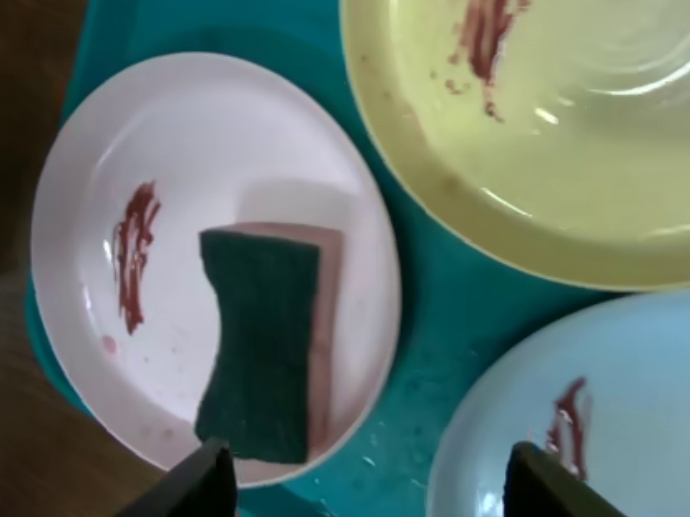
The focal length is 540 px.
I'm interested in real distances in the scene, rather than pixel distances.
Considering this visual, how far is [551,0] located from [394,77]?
0.060 meters

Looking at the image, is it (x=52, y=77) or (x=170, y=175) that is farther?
(x=52, y=77)

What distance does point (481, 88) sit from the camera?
198 mm

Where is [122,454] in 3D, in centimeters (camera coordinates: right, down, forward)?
(-12.1, 10.7, 29.6)

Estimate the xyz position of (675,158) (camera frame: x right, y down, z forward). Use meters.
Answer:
(0.111, -0.034, 0.176)

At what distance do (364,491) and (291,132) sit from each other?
0.162 meters

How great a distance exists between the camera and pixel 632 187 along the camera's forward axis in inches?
7.21

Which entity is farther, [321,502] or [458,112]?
[321,502]

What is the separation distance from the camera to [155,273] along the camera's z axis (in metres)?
0.267

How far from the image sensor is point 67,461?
1.025 ft

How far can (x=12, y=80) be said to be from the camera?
0.958 feet

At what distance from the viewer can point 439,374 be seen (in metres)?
0.222

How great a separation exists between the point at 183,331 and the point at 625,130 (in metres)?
0.209

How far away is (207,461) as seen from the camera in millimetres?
83

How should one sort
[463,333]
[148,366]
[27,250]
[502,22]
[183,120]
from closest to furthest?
[502,22], [463,333], [183,120], [148,366], [27,250]

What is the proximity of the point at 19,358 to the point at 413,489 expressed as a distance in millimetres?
238

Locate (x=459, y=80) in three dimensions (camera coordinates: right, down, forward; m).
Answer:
(0.043, -0.066, 0.201)

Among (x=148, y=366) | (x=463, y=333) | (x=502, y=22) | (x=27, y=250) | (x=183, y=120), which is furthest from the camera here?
(x=27, y=250)

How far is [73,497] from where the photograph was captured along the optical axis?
0.314 metres

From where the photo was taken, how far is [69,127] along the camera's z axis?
9.90 inches

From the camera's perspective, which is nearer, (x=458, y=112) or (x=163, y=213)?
(x=458, y=112)

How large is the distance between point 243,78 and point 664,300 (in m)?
0.182

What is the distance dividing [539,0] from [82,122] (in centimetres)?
20.0
